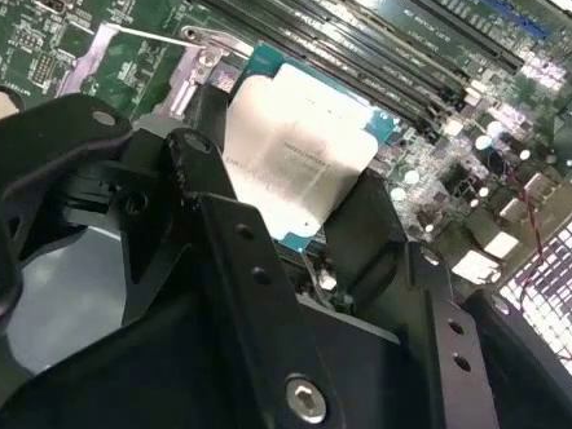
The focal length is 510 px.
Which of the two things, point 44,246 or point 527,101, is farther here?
point 527,101

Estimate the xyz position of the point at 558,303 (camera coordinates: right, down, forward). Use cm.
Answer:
(13.4, 4.3, 26.3)

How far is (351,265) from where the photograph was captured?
0.138 metres

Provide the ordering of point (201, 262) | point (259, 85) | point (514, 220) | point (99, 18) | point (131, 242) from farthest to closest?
point (514, 220)
point (99, 18)
point (259, 85)
point (131, 242)
point (201, 262)

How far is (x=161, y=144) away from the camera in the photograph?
0.113 m

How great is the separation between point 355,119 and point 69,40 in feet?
0.542

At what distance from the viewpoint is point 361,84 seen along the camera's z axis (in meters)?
0.259

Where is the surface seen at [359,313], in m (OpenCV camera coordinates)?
(0.017, 0.023, 0.125)

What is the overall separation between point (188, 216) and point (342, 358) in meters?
0.035

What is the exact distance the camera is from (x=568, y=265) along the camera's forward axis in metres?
0.266

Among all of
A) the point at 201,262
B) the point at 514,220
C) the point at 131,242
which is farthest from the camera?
the point at 514,220

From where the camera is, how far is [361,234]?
139 mm

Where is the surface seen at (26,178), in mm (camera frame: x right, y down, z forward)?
(-41, -6, 77)

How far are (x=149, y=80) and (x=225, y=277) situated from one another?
0.650 feet

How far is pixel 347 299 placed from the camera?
134mm

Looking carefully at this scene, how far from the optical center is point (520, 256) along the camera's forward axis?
29.3 cm

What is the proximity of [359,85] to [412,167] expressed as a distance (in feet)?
0.194

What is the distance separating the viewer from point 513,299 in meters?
0.288

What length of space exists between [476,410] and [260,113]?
86 millimetres

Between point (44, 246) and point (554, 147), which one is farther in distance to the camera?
point (554, 147)

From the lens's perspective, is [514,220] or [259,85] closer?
[259,85]

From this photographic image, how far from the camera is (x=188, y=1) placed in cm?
21.6

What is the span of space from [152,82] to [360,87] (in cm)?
10.6
